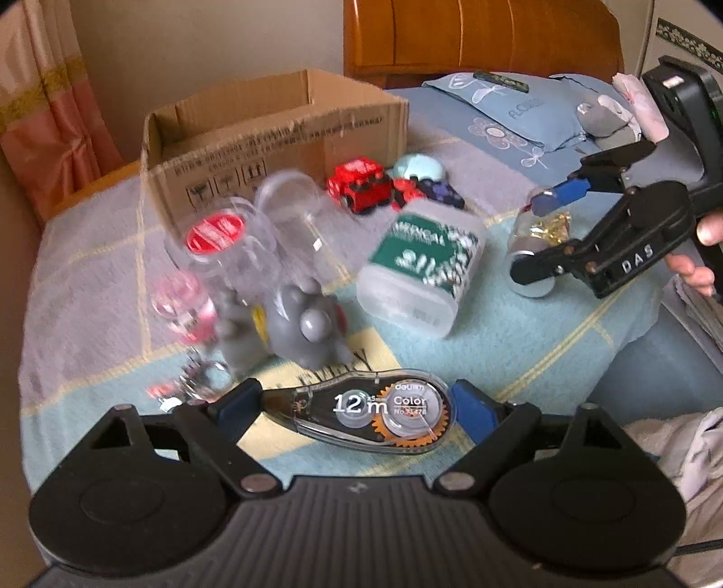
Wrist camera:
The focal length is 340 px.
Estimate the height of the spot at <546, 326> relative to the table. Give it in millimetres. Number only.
0
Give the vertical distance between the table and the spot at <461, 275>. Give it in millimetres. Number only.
39
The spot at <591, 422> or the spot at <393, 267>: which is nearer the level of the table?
spot at <393, 267>
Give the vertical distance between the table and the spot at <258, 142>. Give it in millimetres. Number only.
68
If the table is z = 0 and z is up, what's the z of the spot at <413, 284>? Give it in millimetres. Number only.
39
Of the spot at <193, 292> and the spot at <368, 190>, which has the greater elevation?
spot at <193, 292>
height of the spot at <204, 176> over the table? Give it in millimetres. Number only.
55
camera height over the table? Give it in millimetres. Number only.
178
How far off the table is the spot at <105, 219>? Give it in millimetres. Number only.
0
